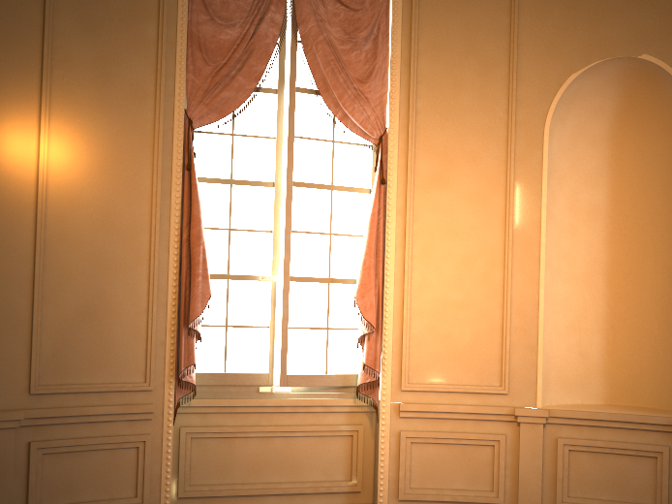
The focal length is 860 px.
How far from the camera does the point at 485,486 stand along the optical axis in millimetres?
5461

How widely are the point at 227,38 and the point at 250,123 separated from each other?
0.57 metres

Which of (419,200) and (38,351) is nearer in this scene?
(38,351)

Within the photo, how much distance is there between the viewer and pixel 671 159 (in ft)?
18.1

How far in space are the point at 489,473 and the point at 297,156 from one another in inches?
95.2

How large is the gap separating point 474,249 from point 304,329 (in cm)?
123

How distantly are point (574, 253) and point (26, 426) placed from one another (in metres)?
3.57

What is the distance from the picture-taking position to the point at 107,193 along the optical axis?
518 centimetres

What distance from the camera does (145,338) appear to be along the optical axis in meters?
5.25

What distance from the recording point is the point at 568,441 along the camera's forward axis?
531 cm

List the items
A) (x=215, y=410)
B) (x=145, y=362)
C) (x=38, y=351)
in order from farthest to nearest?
1. (x=215, y=410)
2. (x=145, y=362)
3. (x=38, y=351)

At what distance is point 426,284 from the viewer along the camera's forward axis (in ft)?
18.4

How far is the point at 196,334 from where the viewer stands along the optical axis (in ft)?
17.4

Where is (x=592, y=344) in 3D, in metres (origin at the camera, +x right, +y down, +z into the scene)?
(1.75, 0.63, 5.72)

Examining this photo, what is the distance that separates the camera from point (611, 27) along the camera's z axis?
5.43 meters

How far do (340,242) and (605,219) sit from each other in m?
1.82

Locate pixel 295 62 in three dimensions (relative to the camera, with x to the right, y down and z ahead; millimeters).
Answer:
(-257, -1236, 5717)

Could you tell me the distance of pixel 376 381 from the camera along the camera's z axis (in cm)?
561

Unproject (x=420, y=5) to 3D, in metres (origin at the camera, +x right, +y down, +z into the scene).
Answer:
(0.56, -1.63, 5.73)

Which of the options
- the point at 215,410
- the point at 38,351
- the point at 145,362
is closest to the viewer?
the point at 38,351

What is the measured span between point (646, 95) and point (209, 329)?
3.26 meters

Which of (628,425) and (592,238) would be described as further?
(592,238)
